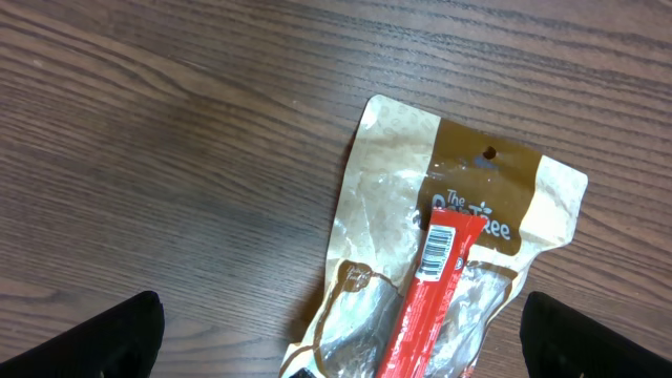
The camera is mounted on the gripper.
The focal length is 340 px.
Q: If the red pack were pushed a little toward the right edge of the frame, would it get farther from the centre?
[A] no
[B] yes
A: B
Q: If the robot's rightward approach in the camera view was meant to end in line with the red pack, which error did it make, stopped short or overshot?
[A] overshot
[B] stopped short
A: B
